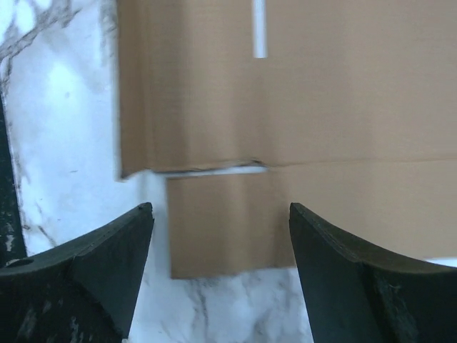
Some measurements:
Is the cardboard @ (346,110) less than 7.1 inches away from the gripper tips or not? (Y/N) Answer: Y.
